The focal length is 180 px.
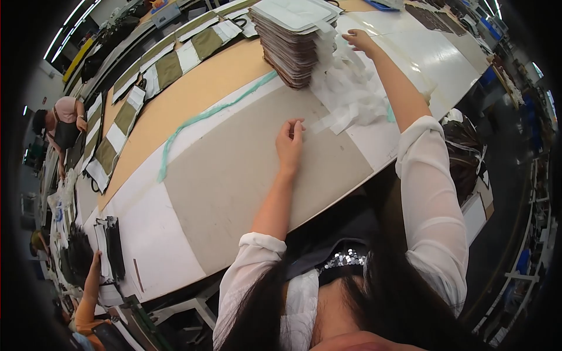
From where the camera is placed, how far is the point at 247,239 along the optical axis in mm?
359

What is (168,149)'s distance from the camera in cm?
48.9

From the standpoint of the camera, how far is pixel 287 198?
1.355 feet

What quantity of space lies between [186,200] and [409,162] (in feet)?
1.797

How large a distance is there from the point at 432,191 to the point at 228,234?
0.454 metres

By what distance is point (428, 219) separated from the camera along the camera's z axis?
7.54 inches

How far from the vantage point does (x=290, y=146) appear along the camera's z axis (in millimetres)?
410

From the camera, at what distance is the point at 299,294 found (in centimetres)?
23.1

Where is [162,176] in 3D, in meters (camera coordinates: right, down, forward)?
(-0.405, 0.007, 0.471)

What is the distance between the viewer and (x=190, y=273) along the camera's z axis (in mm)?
405

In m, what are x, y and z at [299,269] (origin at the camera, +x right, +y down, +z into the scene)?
(0.016, 0.161, 0.272)

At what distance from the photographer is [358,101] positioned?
45.4 centimetres

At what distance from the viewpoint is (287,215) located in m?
0.414

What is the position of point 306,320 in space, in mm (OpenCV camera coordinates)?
(20, 174, 162)

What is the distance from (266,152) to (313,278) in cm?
33.4
